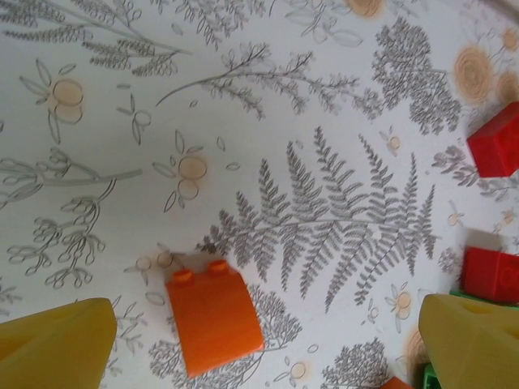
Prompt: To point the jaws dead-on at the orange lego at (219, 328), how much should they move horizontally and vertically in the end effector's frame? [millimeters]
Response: 19 mm left; 29 mm down.

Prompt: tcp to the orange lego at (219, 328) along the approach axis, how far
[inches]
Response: 0.7 in.

